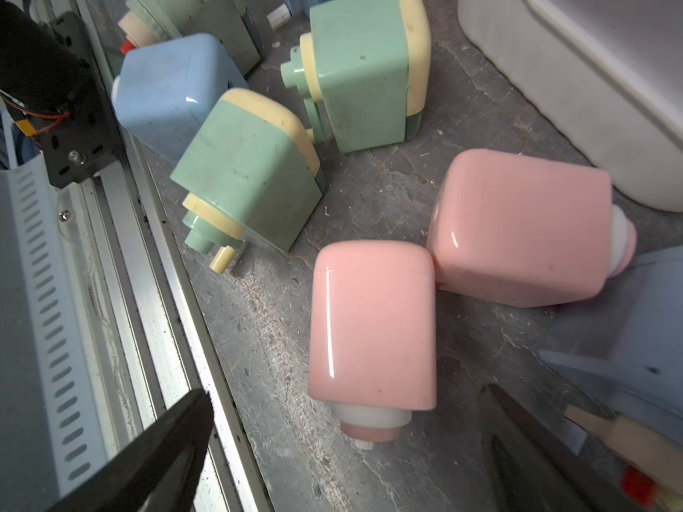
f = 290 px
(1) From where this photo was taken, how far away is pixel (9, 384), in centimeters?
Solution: About 22.7 cm from the camera.
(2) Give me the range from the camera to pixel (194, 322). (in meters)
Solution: Around 0.217 m.
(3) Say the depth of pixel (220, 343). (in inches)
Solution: I'd estimate 8.2 in.
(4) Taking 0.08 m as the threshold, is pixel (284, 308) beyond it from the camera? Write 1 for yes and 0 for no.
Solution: 1
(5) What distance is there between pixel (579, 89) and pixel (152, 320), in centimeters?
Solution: 31.8 cm or so.
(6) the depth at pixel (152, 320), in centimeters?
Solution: Approximately 22.2 cm.
